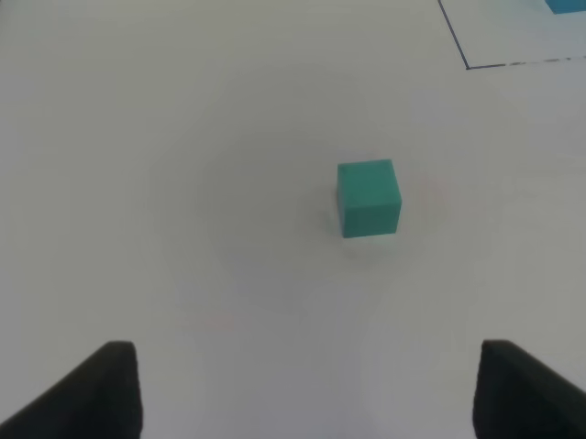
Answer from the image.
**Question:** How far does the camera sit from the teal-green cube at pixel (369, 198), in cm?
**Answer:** Roughly 38.2 cm from the viewpoint.

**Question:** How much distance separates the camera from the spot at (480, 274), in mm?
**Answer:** It's 399 mm away.

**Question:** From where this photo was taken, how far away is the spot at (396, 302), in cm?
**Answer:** Looks like 38.5 cm.

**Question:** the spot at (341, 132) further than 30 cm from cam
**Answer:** yep

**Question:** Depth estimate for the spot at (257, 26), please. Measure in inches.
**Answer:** I'd say 21.9 in.

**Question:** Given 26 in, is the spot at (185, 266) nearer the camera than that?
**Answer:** yep

